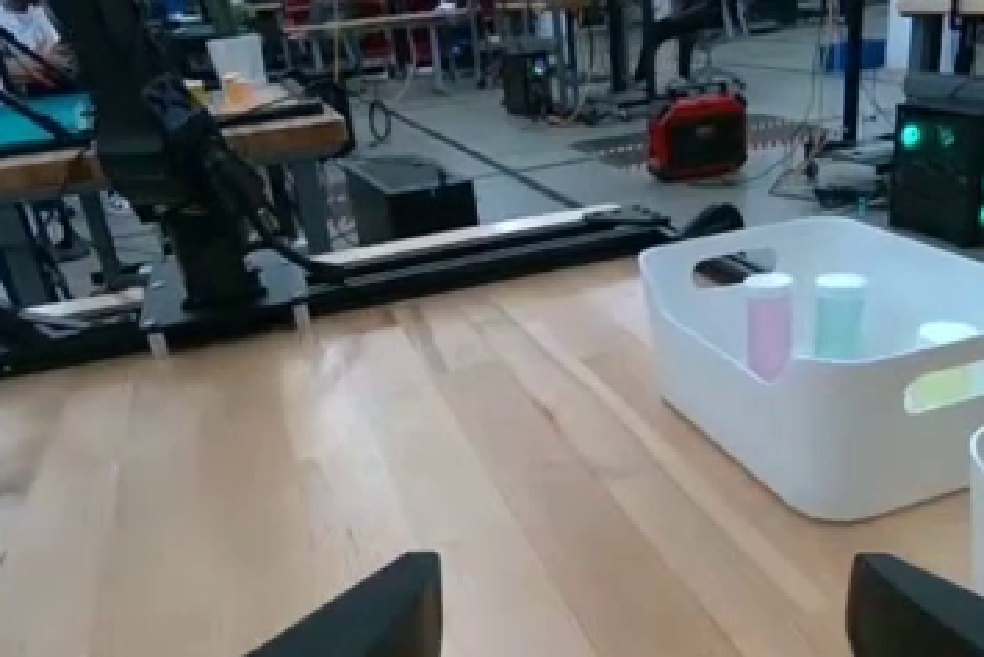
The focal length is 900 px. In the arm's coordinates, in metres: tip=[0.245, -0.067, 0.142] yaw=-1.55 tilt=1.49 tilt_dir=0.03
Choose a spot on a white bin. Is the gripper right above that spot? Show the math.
White bin: pixel (821, 431)
Where the gripper would land: below the image
Error right in the image ~ 0.087 m
Error up in the image ~ 0.249 m
Image right, in the arm's axes = (cos(yaw), sin(yaw)) = (cos(-1.55), sin(-1.55)) = (0.021, -1.000)
Image up, in the arm's axes = (-sin(yaw), cos(yaw)) = (1.000, 0.021)
Move = error right * image right + error up * image up = 0.087 * (0.021, -1.000) + 0.249 * (1.000, 0.021) = (0.251, -0.082) m
Goal = tip + move = (0.245, -0.067) + (0.251, -0.082) = (0.496, -0.149) m
Distance to move = sqrt(0.251**2 + (-0.082)**2) = 0.264 m
Lined up (within 0.02 m)? 0.264 >= 0.02, so no
